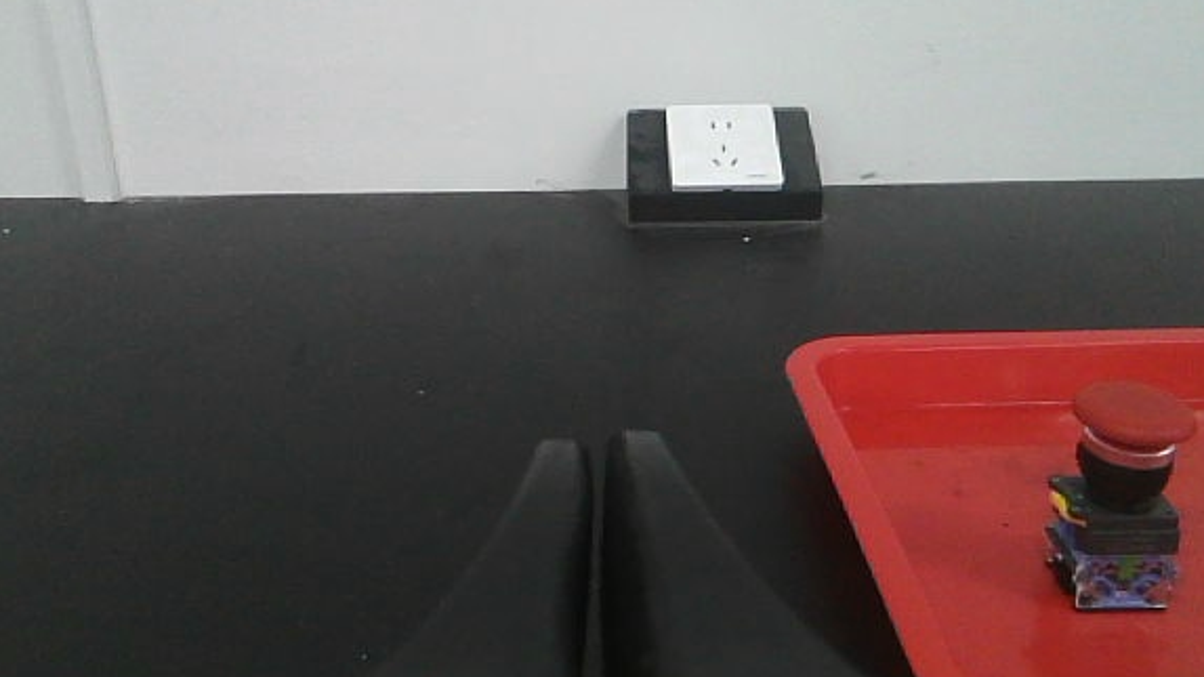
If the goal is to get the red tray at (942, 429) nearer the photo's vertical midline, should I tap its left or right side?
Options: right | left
right
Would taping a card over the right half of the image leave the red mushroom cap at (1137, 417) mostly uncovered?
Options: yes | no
no
